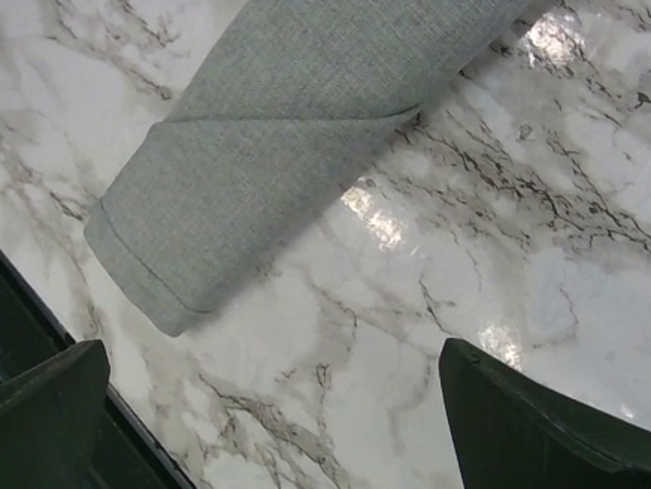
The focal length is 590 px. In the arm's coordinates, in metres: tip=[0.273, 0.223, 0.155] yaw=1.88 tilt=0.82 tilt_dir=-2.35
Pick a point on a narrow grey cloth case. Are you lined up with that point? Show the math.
Narrow grey cloth case: at (385, 3)
Where the gripper would land, going straight down: (417, 272)
Error right in the picture ≈ -0.006 m
Error up in the picture ≈ 0.111 m
Picture right, in the arm's axes = (cos(yaw), sin(yaw)) = (cos(1.88), sin(1.88)) = (-0.304, 0.953)
Picture up, in the arm's axes = (-sin(yaw), cos(yaw)) = (-0.953, -0.304)
Move = error right · picture right + error up · picture up = -0.006 · (-0.304, 0.953) + 0.111 · (-0.953, -0.304) = (-0.104, -0.039) m
Target = tip + move = (0.273, 0.223) + (-0.104, -0.039) = (0.169, 0.184) m
Distance to move = √((-0.104)² + (-0.039)²) = 0.111 m
Lined up (within 0.02 m)? 0.111 ≥ 0.02, so no
